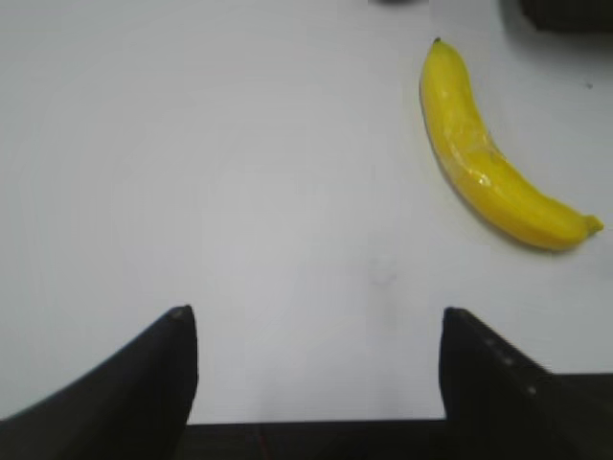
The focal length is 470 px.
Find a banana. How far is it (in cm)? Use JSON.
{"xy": [488, 158], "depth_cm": 33.4}
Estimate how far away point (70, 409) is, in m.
0.074
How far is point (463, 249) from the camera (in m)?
0.351
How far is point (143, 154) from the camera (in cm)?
36.0
